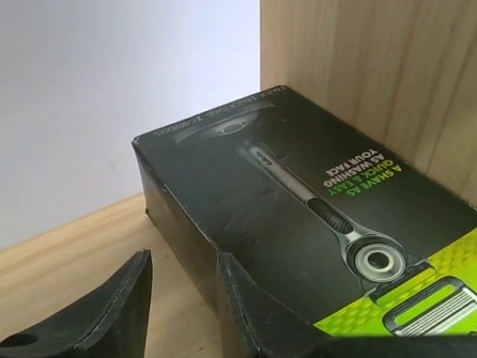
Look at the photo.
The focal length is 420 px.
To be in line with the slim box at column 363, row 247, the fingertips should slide 6.4 centimetres to the right.
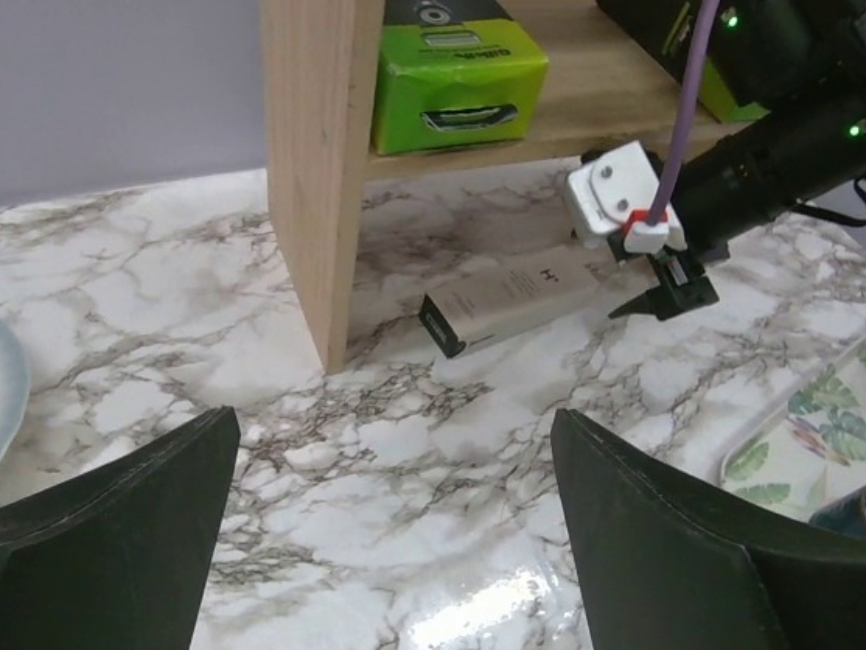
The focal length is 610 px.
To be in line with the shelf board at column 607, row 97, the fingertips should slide 14.2 centimetres to the right.
